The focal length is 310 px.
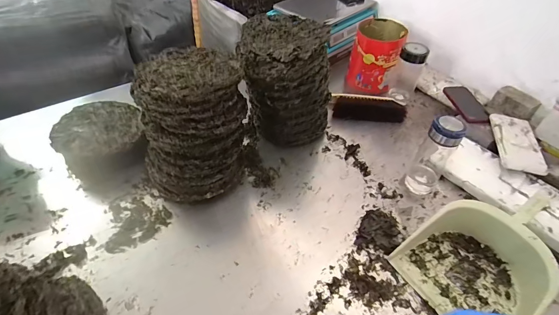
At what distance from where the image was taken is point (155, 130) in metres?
0.614

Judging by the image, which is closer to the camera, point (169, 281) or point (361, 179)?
point (169, 281)

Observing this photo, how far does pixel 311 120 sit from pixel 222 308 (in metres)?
0.471

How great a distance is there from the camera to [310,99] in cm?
71.1

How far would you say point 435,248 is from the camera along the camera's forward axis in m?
0.651

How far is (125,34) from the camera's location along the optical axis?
4.872 feet

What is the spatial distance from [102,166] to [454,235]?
79.3cm

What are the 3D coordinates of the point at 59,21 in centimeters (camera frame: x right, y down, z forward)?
(-91.1, -56.6, 127.8)

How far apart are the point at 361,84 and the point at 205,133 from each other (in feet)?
2.190

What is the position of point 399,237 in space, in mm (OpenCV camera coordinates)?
(259, 172, 662)

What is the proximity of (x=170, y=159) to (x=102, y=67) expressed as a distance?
1.105 m

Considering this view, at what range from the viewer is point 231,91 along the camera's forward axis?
0.596 metres

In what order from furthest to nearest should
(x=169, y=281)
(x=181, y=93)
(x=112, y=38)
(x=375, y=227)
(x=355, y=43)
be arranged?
(x=112, y=38) → (x=355, y=43) → (x=375, y=227) → (x=169, y=281) → (x=181, y=93)

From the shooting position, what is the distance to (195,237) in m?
0.658

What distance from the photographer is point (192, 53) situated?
2.116ft

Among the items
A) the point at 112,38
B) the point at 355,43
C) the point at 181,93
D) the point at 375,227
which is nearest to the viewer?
the point at 181,93

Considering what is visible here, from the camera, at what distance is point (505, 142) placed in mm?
848

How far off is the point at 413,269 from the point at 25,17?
1.603 m

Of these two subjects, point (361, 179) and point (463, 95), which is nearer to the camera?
point (361, 179)

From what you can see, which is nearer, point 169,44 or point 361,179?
point 361,179

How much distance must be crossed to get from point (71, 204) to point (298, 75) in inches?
22.42

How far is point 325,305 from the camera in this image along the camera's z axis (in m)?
0.561

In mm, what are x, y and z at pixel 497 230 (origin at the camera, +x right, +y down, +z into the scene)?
(439, 147, 611)
